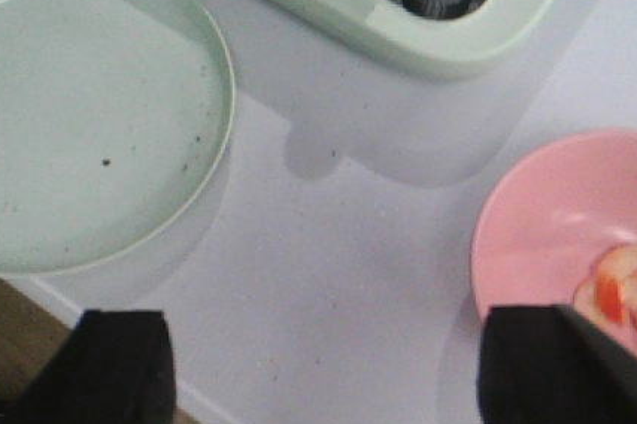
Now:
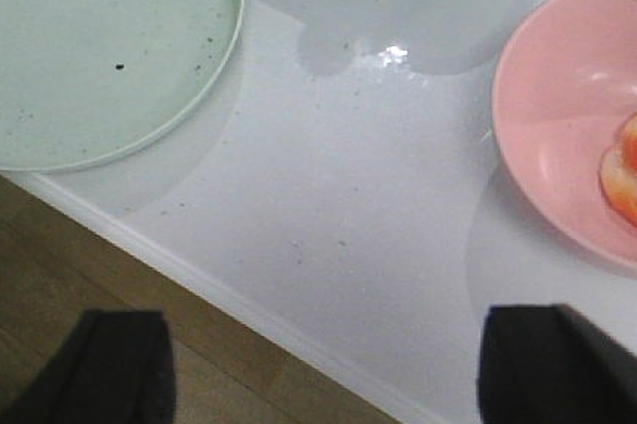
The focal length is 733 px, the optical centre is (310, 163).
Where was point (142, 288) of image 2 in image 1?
hidden
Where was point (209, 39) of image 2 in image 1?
[198, 138]
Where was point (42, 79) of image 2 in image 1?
[29, 171]
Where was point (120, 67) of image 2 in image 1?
[106, 163]
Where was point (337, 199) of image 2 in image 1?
[315, 315]
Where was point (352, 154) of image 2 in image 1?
[332, 268]
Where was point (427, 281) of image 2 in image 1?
[397, 407]
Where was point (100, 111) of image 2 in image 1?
[86, 209]
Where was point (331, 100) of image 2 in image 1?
[315, 210]
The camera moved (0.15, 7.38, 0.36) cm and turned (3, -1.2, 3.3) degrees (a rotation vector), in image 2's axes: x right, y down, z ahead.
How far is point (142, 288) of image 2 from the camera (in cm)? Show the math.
Match in image 1: hidden, so can't triangulate
Depth by eye: about 115.0 cm
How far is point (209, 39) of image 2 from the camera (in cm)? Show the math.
Match in image 1: (198, 138)
Lens distortion: small
With the camera's turn undone = (198, 138) rotated by (-3, 1.2, -3.3) degrees = (214, 182)
Parallax in y = 182 - 39 = 143 px
Pixels from centre = 182 - 163 = 19 px
Depth = (focal length * move down - pixels from centre * move ahead) / parallax = (733 * 7.38 - 19 * 0.36) / 143 = (5409.54 - 6.84) / 143 = 5402.7 / 143 = 37.8 cm
